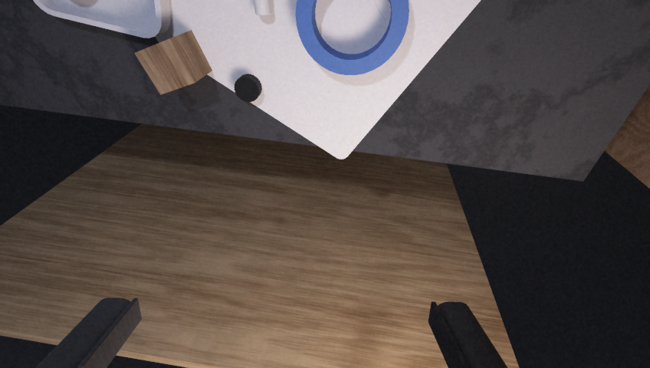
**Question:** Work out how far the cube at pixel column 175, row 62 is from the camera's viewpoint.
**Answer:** ~32.4 centimeters.

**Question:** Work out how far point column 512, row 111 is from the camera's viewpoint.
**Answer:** ~35.7 centimeters.

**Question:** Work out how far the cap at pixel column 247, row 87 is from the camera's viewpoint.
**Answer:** ~36.5 centimeters.

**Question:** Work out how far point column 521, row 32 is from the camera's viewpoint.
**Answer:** ~31.2 centimeters.

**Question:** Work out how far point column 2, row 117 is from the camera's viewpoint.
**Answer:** ~136.3 centimeters.

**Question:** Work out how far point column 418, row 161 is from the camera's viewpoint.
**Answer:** ~97.2 centimeters.

